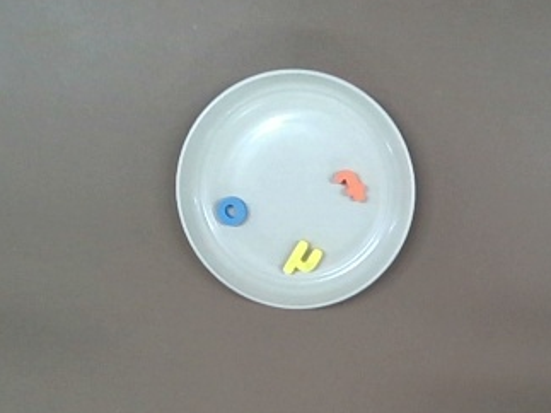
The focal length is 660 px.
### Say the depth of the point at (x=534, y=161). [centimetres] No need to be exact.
55 centimetres.

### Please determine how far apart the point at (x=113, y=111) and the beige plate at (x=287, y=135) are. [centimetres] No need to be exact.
15 centimetres.

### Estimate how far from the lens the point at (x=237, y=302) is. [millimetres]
601 millimetres.

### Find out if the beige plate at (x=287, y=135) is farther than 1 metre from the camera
No.

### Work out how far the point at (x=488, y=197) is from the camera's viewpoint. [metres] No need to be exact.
0.56 metres.

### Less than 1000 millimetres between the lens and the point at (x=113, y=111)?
Yes.

